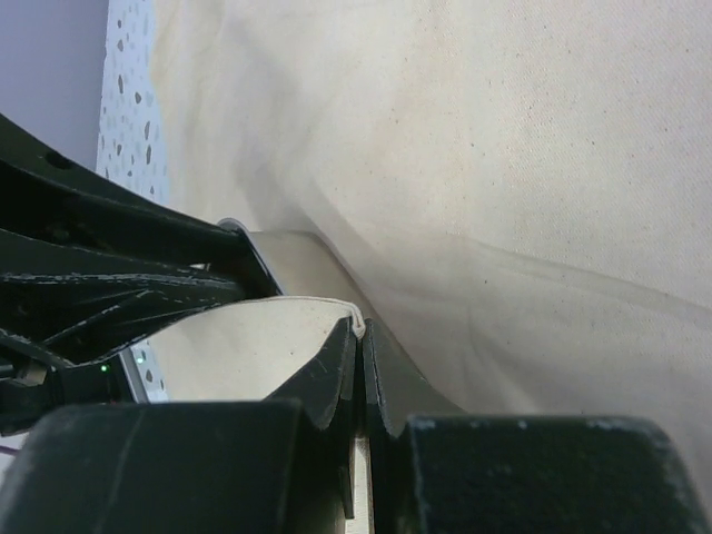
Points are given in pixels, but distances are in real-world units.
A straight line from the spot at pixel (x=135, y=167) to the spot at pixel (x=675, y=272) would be 0.483 metres long.
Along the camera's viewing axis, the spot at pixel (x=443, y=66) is 0.160 metres out.
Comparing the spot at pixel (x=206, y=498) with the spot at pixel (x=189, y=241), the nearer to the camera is the spot at pixel (x=206, y=498).
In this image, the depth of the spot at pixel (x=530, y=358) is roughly 0.145 metres.
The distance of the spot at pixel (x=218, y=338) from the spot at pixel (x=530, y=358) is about 0.146 metres.
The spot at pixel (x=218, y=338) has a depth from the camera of 0.216 metres.
